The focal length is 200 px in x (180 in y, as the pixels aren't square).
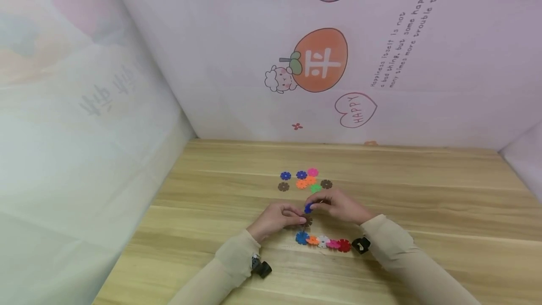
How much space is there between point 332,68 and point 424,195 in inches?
17.26

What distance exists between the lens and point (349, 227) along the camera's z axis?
0.484 metres

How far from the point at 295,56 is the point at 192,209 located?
1.652 ft

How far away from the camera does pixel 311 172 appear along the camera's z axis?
61.4 centimetres

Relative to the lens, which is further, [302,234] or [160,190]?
[160,190]

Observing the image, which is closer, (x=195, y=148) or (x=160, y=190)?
(x=160, y=190)

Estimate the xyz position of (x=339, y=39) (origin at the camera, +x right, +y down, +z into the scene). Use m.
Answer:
(0.153, -0.260, 0.420)

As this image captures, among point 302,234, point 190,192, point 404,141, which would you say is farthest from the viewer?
point 404,141

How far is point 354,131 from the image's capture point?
0.632 metres

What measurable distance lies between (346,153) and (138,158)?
60.6cm

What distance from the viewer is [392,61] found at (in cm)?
44.4

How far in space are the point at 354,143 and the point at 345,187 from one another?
0.641 ft

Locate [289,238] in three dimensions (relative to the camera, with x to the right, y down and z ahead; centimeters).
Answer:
(5.6, 23.2, 48.3)

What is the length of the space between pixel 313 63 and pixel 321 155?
12.37 inches

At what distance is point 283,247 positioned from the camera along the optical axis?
1.548 feet

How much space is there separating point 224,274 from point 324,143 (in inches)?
20.36

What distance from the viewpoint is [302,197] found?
55.7cm

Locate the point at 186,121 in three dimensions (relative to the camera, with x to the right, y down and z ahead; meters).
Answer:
(-0.289, -0.123, 0.733)

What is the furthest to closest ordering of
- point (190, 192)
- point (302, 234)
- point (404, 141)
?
1. point (404, 141)
2. point (190, 192)
3. point (302, 234)

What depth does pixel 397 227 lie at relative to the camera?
35.5 centimetres

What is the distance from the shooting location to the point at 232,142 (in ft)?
2.406

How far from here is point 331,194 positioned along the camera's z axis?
43.3cm

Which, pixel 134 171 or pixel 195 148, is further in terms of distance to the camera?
pixel 195 148
